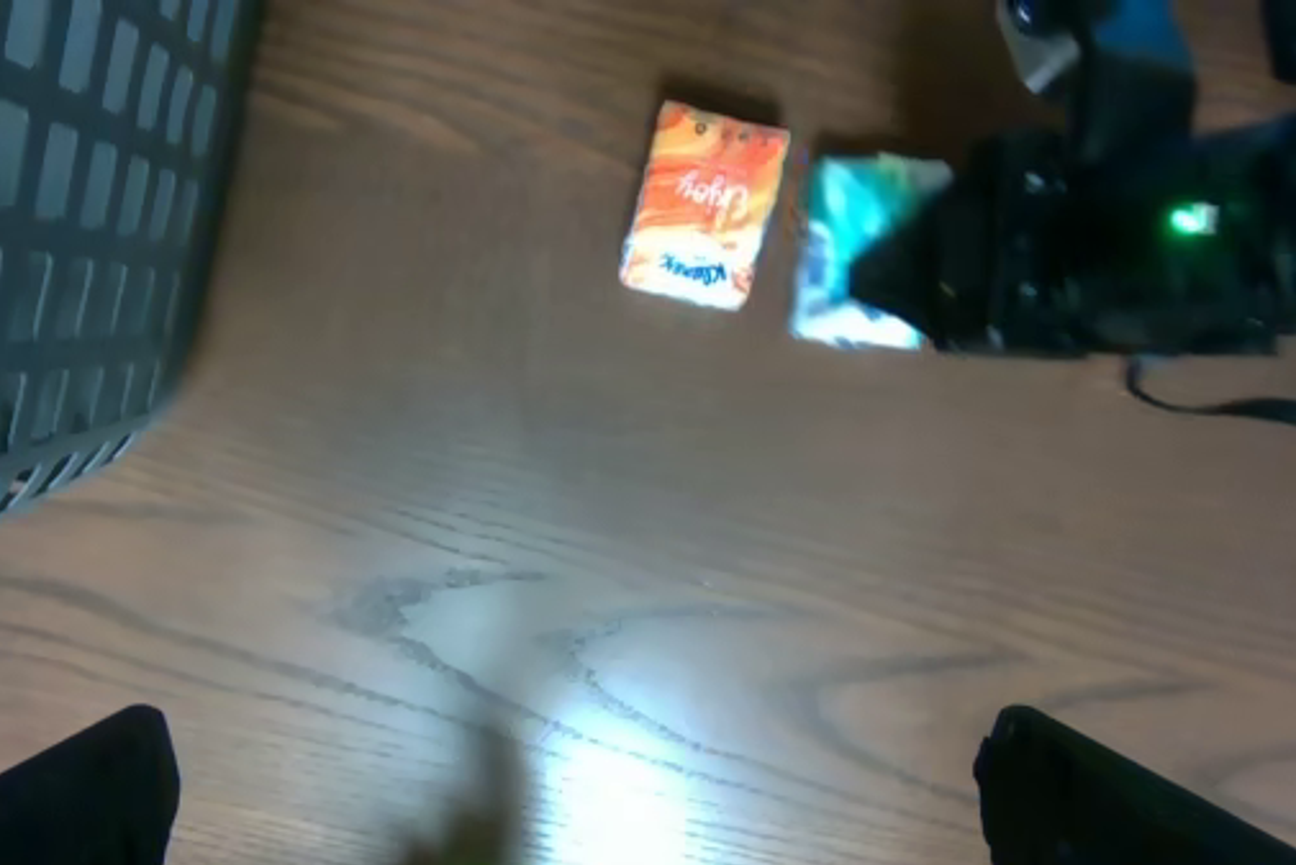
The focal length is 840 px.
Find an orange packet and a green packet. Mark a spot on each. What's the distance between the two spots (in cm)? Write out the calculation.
Orange packet: pixel (709, 201), depth ≈ 33.6 cm
Green packet: pixel (858, 245), depth ≈ 33.5 cm
Offset across the image ≈ 6.2 cm
Depth offset = 33.6 − 33.5 = 0.1 cm
Straight-line distance = √(offset across the image² + depth offset²) = √(6.2² + 0.1²) = 6.2 cm
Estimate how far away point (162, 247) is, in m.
0.315
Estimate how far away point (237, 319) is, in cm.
38.3
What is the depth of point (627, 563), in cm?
39.0
